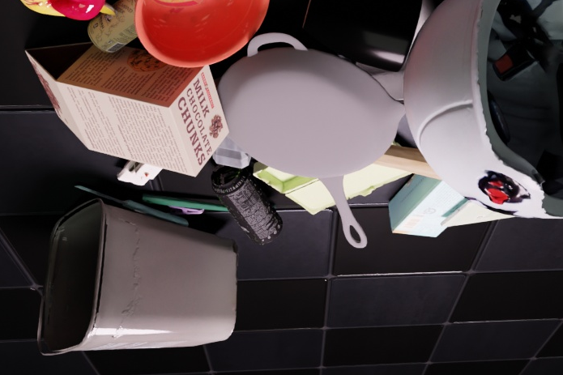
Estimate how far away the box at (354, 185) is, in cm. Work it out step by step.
Opposite edges: (253, 172), (409, 174)
Actual span ≈ 20.6 cm
Span in pixels = √((409 - 253)² + (174 - 172)²) = 156 px
Focal length ≈ 740 px
Depth = focal length × actual span / span in pixels = 740 × 20.6 / 156 = 97.7 cm
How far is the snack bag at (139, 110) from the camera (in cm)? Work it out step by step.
Opposite edges: (39, 79), (228, 128)
Actual span ≈ 20.3 cm
Span in pixels = √((228 - 39)² + (128 - 79)²) = 195 px
Depth = focal length × actual span / span in pixels = 740 × 20.3 / 195 = 77.0 cm
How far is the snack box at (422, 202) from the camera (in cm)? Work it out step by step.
Opposite edges: (441, 181), (401, 234)
Actual span ≈ 9.2 cm
Span in pixels = √((441 - 401)² + (234 - 181)²) = 66 px
Depth = focal length × actual span / span in pixels = 740 × 9.2 / 66 = 103.2 cm
